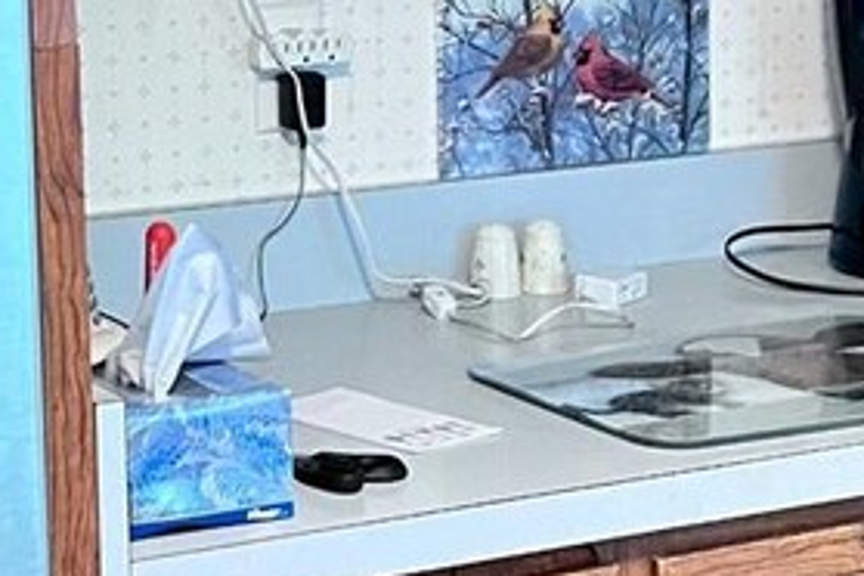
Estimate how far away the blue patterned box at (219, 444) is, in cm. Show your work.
Endpoints: (209, 370), (209, 531)
True size ≈ 10.8 cm
Size in the image = 531 - 370 = 161 px
Focal length ≈ 2460 px
Depth = focal length * true size / size in the image = 2460 * 10.8 / 161 = 165.0 cm
